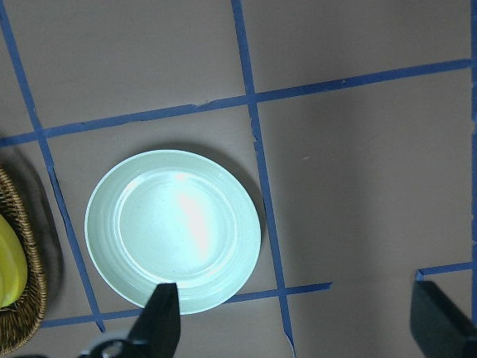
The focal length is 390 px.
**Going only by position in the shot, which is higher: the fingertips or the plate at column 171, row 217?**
the plate at column 171, row 217

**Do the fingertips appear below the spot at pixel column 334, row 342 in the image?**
no

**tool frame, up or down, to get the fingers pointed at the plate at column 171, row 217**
down

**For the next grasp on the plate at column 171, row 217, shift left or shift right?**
left

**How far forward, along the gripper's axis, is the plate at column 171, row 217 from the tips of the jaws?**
28 centimeters

